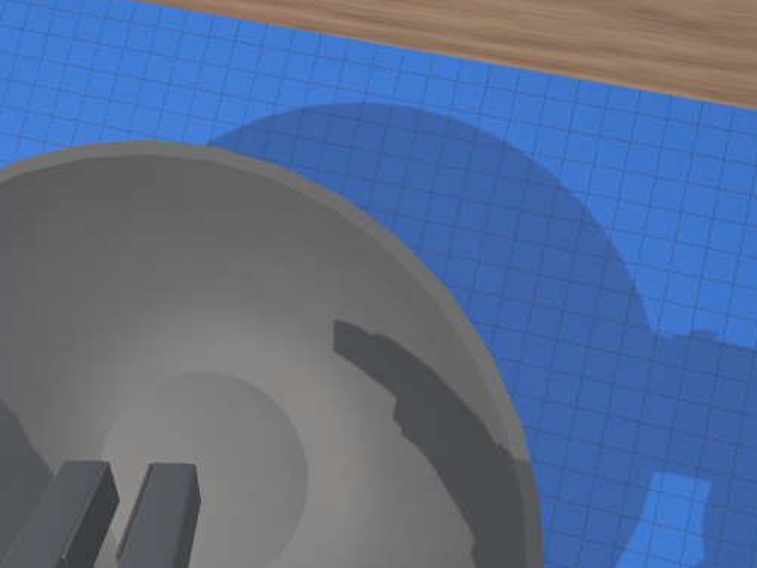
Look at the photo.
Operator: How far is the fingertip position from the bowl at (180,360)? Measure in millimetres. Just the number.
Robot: 73
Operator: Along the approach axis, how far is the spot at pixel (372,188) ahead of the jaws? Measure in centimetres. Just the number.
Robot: 10.1
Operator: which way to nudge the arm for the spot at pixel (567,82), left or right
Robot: right
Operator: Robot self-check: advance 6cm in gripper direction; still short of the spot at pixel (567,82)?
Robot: Yes.
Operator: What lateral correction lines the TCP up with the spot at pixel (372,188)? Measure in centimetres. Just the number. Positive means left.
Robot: -4.6
